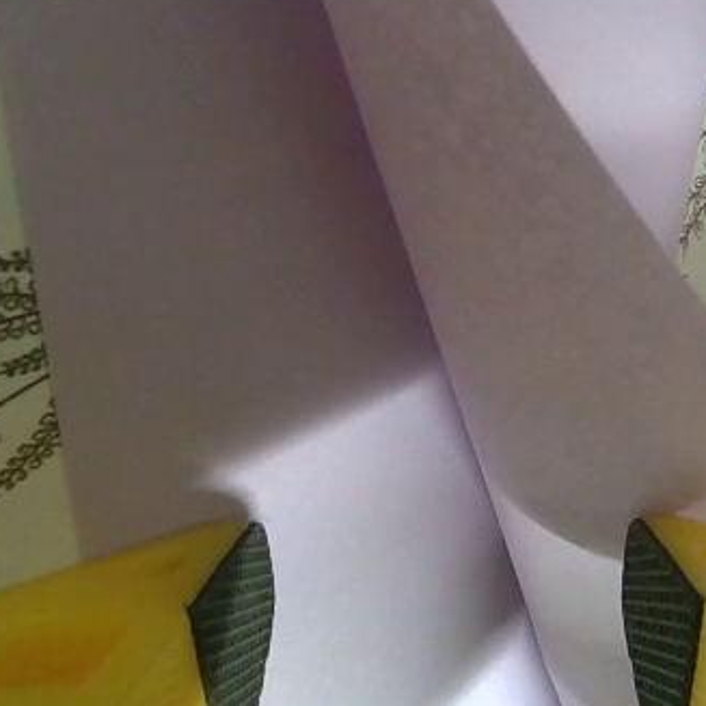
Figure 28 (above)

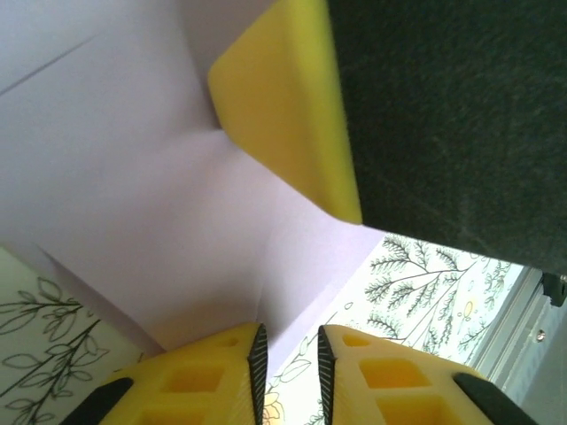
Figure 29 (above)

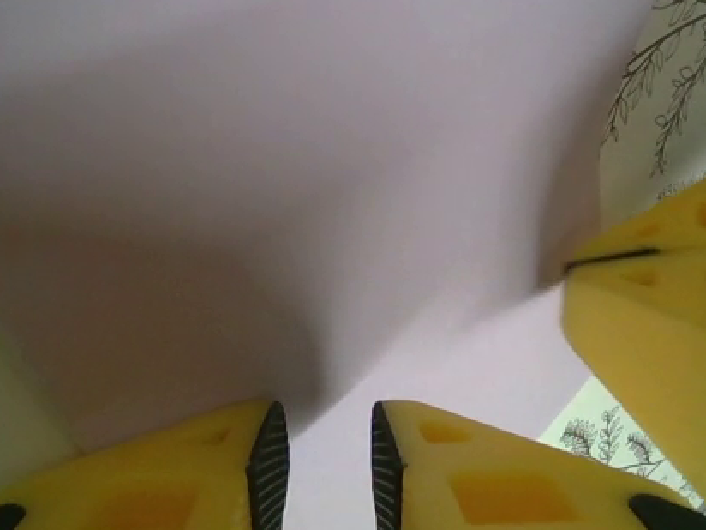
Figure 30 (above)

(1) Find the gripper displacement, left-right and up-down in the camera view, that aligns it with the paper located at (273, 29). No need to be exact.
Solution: left 0 inches / up 2 inches
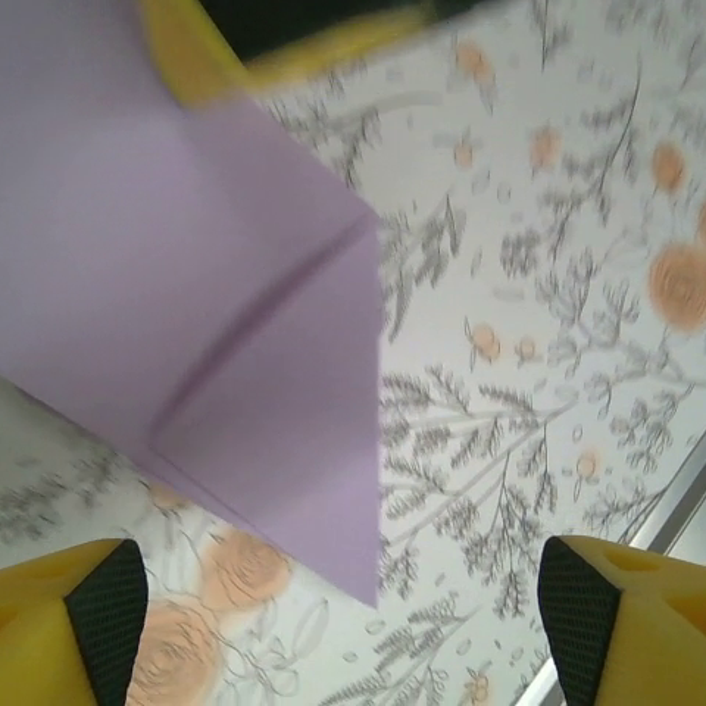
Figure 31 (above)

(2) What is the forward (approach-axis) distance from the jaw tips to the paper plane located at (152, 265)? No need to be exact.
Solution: 4 inches
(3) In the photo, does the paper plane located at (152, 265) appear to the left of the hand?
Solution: yes
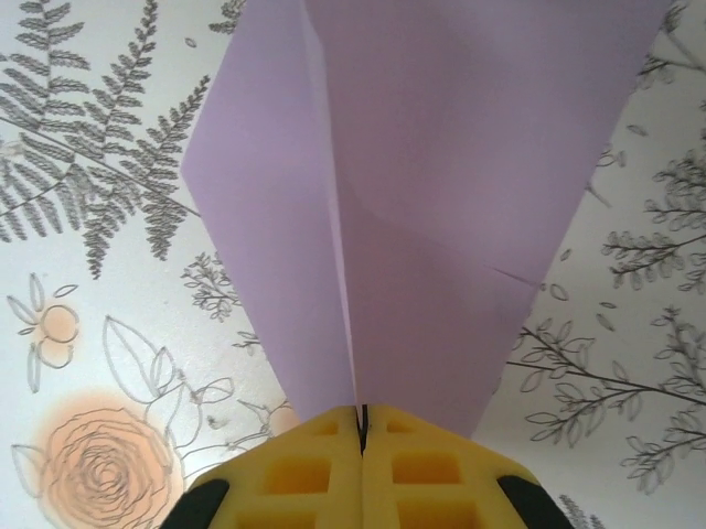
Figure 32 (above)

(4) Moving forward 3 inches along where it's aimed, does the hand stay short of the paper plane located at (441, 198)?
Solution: no
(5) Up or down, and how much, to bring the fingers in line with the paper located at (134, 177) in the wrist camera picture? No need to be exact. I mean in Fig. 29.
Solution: up 2 inches
